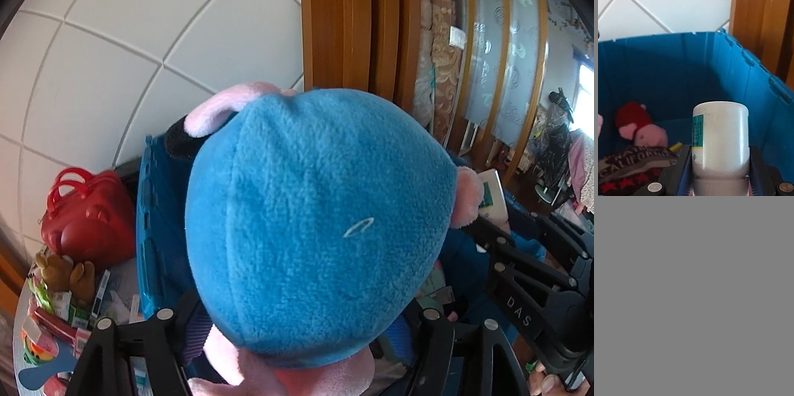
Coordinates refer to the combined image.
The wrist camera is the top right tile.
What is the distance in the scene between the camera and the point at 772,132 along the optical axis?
27.4 cm

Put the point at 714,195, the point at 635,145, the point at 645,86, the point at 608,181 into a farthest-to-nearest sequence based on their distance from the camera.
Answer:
the point at 645,86, the point at 635,145, the point at 608,181, the point at 714,195

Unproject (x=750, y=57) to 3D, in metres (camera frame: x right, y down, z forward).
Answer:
(0.098, -0.074, 0.334)

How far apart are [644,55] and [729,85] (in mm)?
250

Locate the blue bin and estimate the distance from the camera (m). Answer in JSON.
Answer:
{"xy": [790, 93], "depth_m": 0.238}

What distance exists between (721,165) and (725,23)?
0.743 metres

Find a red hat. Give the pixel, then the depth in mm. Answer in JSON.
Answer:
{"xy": [640, 124], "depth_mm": 506}

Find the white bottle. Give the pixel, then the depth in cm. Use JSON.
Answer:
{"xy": [721, 136], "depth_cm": 10.3}

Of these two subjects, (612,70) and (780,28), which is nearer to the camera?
(612,70)

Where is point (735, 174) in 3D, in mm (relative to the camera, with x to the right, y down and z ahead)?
(20, 41, 97)

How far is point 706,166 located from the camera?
99mm

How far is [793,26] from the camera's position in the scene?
0.649 m

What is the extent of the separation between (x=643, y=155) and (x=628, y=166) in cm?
4.4

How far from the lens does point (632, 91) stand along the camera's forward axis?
556 millimetres

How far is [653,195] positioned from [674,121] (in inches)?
21.58

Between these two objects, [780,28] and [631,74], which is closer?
[631,74]

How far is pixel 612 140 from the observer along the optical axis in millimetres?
506

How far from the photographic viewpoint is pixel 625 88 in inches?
21.55

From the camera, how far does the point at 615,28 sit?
0.699 m

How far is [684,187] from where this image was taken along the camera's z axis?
8.9 centimetres
